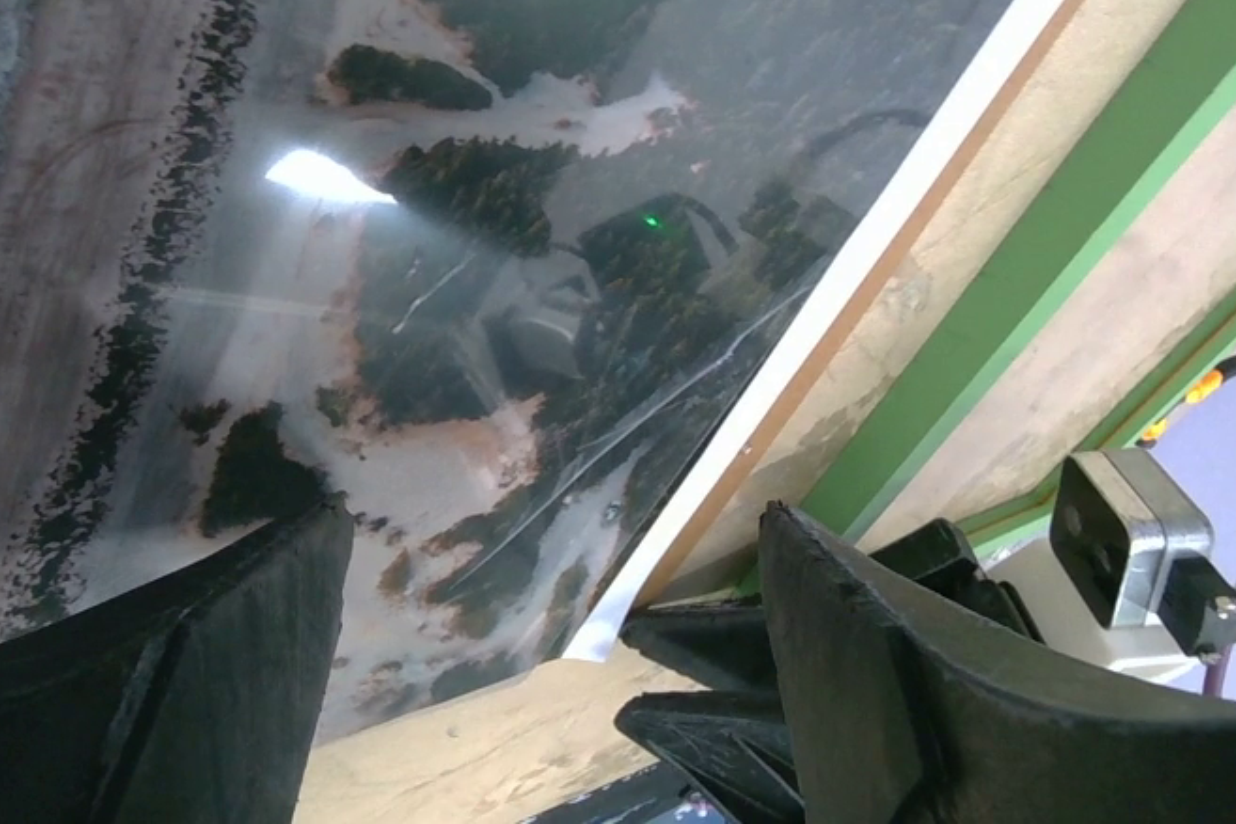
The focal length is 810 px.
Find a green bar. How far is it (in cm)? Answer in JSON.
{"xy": [1142, 147], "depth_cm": 19.9}
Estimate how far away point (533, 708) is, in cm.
30.7
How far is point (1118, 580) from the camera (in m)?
0.218
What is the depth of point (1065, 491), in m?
0.248
